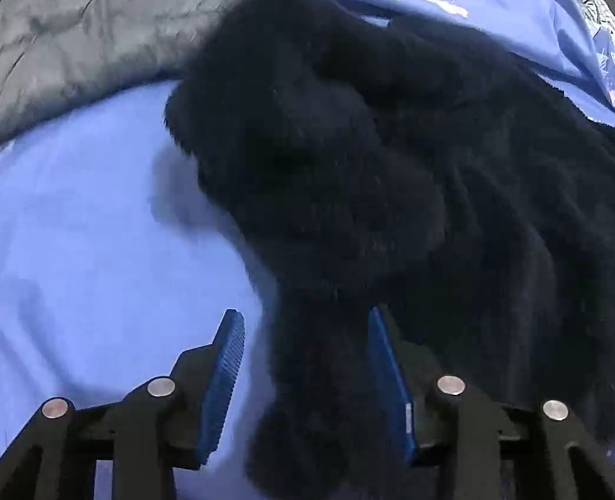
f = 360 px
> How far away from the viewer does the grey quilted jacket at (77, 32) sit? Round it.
0.28 m.
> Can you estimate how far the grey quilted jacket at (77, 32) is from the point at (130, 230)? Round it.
0.24 m.
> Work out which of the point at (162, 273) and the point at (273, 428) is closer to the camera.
The point at (273, 428).
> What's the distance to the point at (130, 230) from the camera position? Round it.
0.25 m.
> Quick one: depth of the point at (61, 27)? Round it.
0.28 m.
